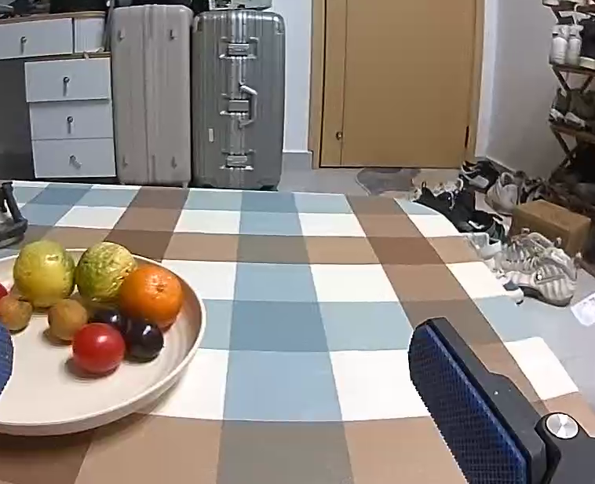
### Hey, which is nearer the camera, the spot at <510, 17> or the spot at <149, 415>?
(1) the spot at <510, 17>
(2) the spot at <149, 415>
2

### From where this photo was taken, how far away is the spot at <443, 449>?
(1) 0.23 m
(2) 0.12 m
1

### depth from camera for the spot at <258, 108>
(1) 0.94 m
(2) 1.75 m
2

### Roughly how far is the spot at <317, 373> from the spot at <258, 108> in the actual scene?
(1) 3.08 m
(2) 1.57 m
2

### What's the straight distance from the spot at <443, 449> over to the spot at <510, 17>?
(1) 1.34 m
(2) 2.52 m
2

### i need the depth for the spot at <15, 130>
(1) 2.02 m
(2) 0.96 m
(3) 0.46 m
1

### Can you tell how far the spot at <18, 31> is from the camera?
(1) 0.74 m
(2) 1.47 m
2

